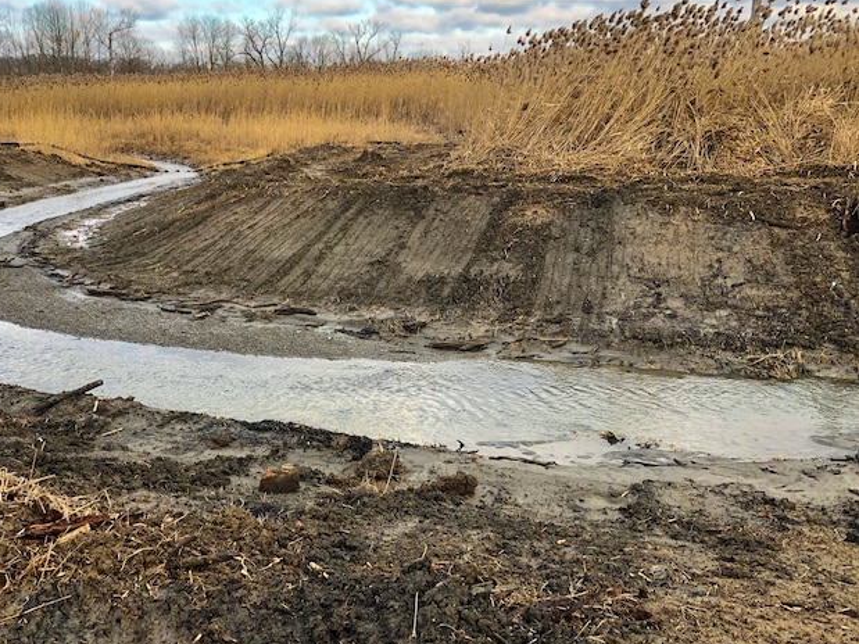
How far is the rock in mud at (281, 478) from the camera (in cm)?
387.3
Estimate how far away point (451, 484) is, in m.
3.996
